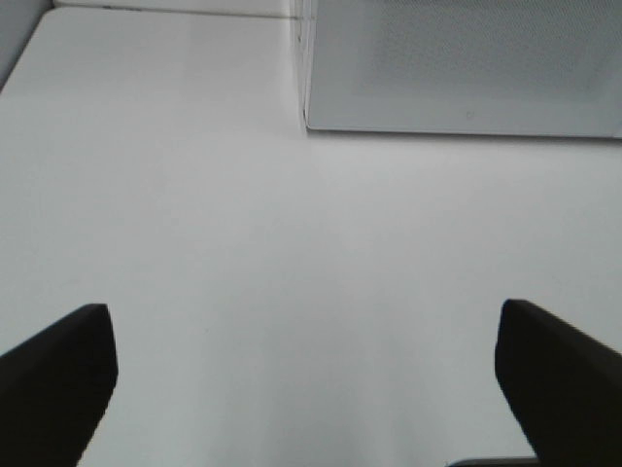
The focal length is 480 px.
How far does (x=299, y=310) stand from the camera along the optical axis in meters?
0.381

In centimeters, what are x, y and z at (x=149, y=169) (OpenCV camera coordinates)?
(-15.6, -4.1, 46.8)

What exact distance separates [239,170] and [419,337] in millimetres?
229

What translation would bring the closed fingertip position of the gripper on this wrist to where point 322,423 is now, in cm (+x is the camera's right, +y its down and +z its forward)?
(0.9, 11.2, 20.9)

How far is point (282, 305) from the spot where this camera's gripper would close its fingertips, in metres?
0.268

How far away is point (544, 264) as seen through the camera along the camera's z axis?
0.416 m

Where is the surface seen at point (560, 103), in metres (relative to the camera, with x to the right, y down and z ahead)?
(0.244, -0.105, 0.470)

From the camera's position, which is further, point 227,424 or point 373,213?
point 373,213

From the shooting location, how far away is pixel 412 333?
1.221ft

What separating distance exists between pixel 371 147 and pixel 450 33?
0.133 metres

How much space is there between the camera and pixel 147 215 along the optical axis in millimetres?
434

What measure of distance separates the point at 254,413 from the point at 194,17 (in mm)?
508

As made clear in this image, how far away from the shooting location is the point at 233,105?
20.85 inches

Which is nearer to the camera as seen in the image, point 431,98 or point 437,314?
point 437,314

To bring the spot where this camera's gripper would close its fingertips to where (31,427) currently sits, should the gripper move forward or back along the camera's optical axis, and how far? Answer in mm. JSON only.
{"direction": "back", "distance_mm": 35}

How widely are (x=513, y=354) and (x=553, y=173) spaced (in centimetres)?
42.3

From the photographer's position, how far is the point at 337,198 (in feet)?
1.486

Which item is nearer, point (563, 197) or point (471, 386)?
point (471, 386)

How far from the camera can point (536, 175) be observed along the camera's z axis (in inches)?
18.87

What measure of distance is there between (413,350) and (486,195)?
0.592ft

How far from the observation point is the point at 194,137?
49.7 centimetres

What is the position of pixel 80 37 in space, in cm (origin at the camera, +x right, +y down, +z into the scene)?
(-28.2, -21.5, 59.7)

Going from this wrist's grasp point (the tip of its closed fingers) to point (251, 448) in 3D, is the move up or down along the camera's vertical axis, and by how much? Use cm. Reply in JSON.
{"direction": "down", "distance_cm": 12.4}

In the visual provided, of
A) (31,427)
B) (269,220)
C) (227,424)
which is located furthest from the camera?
(269,220)

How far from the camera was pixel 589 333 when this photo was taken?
37.8cm

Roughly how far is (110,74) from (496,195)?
17.37 inches

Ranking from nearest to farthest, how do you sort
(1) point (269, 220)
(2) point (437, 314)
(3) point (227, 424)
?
(3) point (227, 424) < (2) point (437, 314) < (1) point (269, 220)
